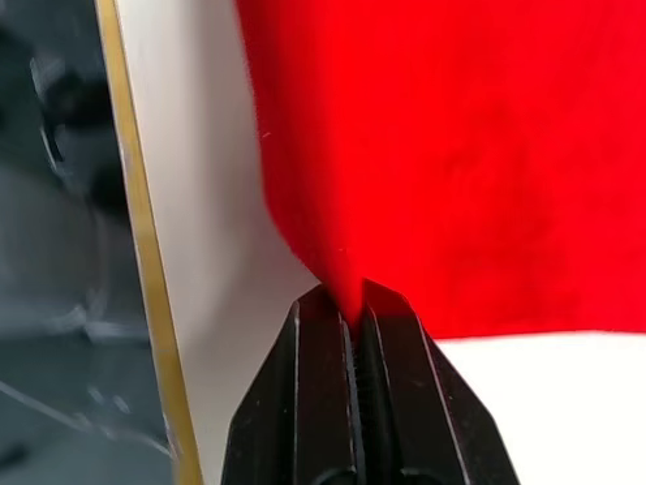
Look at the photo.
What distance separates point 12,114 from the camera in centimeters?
Roughly 76.4 centimetres.
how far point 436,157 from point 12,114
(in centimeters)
Roughly 83.7 centimetres.
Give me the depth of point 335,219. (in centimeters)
Roughly 10.7 centimetres.
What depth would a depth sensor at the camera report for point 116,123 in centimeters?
Roughly 12.1 centimetres.
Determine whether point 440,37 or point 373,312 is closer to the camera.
Point 373,312.
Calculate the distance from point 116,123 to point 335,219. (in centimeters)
Roughly 5.9 centimetres.
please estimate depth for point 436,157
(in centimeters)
Roughly 11.6 centimetres.
